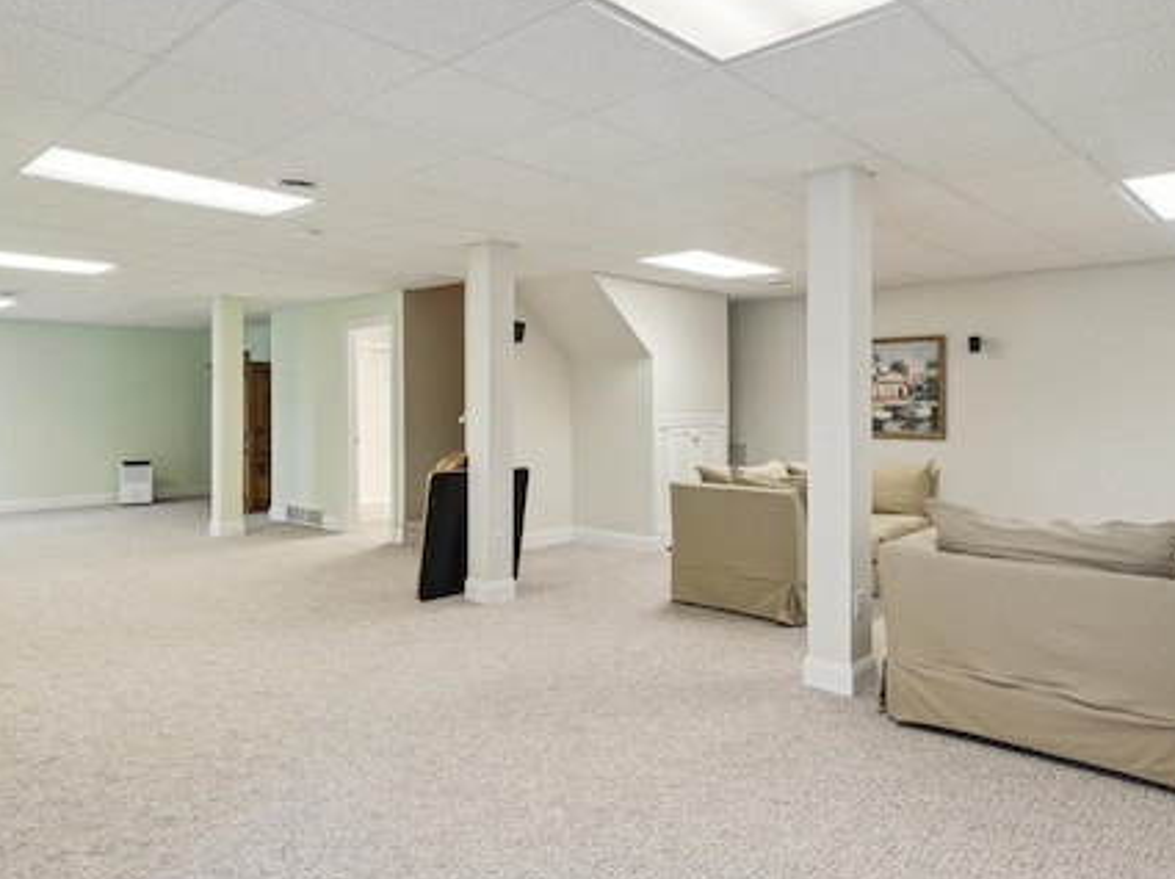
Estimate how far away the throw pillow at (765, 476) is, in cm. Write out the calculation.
Opposite edges: (731, 474), (790, 474)
Actual size ~ 39.1 cm
Size in pixels = 790 - 731 = 59 px
Focal length ~ 890 px
Distance = focal length * actual size / size in pixels = 890 * 39.1 / 59 = 589.8 cm
